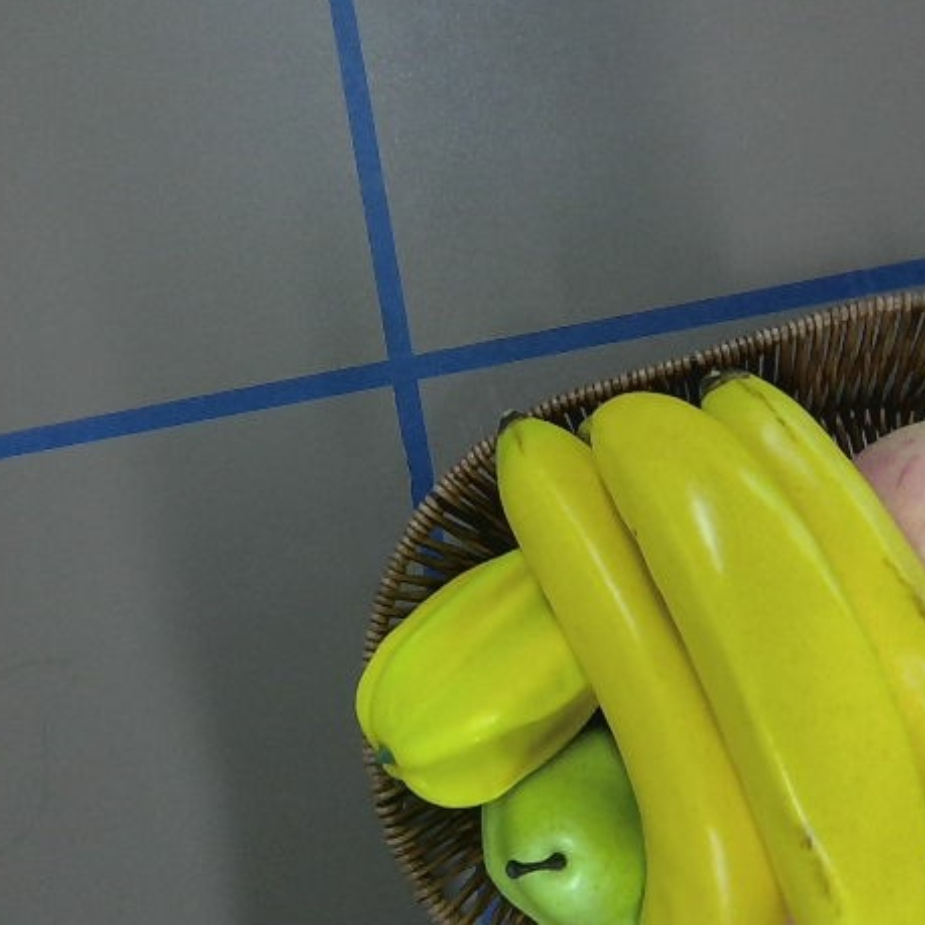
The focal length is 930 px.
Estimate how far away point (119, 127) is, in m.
0.390
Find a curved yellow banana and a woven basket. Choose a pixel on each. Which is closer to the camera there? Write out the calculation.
Curved yellow banana: at (784, 662), depth ≈ 23.8 cm
Woven basket: at (857, 361), depth ≈ 33.8 cm
Compare the depths: 23.8 < 33.8
Closer: curved yellow banana
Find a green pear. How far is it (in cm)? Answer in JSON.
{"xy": [561, 833], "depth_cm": 28.5}
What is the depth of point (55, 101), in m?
0.393
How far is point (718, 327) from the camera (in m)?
0.368
